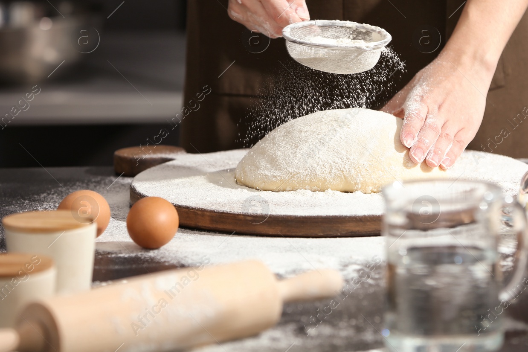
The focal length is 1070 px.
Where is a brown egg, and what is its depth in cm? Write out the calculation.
Position in the image: (152, 222)
Endpoints: (135, 242), (169, 202)
Apparent size = sqrt((169 - 135)**2 + (242 - 202)**2) = 52 px
Actual size ~ 4.7 cm
Depth = focal length * actual size / apparent size = 1070 * 4.7 / 52 = 96.7 cm
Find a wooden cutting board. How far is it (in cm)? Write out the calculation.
Position in the image: (285, 210)
Endpoints: (131, 200), (517, 190)
Apparent size = sqrt((517 - 131)**2 + (200 - 190)**2) = 386 px
Actual size ~ 38.4 cm
Depth = focal length * actual size / apparent size = 1070 * 38.4 / 386 = 106.4 cm
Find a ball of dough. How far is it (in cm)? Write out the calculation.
Position in the image: (333, 153)
Endpoints: (237, 166), (445, 172)
Apparent size = sqrt((445 - 237)**2 + (172 - 166)**2) = 208 px
Actual size ~ 22.1 cm
Depth = focal length * actual size / apparent size = 1070 * 22.1 / 208 = 113.7 cm
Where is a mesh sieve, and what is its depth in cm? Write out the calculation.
Position in the image: (335, 45)
Endpoints: (285, 38), (383, 48)
Apparent size = sqrt((383 - 285)**2 + (48 - 38)**2) = 99 px
Actual size ~ 10.6 cm
Depth = focal length * actual size / apparent size = 1070 * 10.6 / 99 = 114.6 cm
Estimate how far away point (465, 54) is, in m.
1.240
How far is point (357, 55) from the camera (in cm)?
112.6
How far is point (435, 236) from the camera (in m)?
0.751
